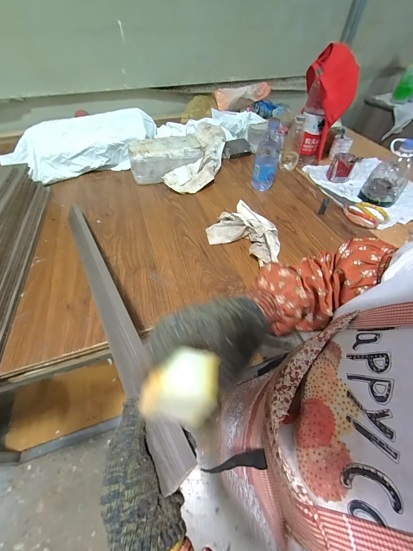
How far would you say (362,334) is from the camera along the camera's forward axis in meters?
0.218

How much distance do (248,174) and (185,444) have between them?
2.740ft

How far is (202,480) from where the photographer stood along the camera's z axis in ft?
3.108

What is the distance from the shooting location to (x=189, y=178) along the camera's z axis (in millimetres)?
767

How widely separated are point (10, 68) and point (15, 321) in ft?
4.382

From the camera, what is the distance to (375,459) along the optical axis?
0.511ft

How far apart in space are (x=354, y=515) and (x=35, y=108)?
1561 millimetres

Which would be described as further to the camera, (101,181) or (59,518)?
(59,518)

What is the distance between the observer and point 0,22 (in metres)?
0.887

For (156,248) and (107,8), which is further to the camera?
(107,8)

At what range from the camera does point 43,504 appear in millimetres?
929

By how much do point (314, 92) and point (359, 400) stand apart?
0.917 metres

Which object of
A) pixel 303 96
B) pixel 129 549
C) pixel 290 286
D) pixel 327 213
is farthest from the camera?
pixel 303 96

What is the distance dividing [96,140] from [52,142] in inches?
5.07

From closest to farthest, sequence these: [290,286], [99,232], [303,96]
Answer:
[290,286], [99,232], [303,96]

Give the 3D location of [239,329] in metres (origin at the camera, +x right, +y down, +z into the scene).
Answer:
(0.034, 0.055, 0.227)

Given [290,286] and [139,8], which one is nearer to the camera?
[290,286]

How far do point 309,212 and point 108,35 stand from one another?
1129 millimetres

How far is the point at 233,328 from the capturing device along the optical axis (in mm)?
224

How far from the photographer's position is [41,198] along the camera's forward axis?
672mm

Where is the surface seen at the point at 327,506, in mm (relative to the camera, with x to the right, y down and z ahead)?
(87, 166, 161)

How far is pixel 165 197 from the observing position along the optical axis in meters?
0.729

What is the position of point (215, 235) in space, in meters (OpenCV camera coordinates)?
(0.023, -0.107, 0.590)
